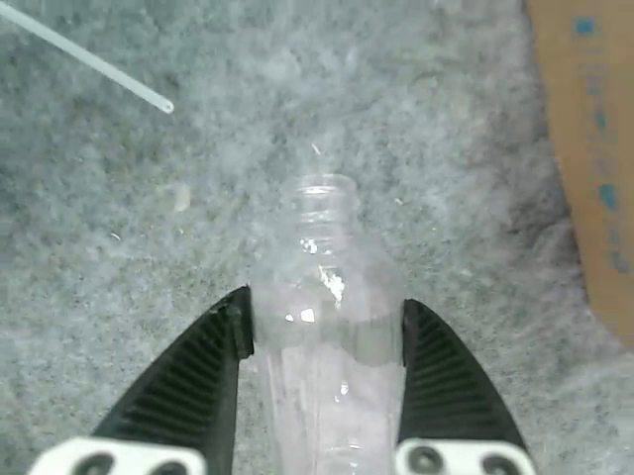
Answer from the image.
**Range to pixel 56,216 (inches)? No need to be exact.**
6

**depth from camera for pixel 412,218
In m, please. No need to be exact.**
0.16

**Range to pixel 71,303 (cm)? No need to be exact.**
16

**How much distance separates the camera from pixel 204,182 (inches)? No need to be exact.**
6

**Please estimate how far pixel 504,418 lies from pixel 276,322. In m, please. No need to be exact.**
0.07

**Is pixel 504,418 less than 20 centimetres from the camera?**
Yes

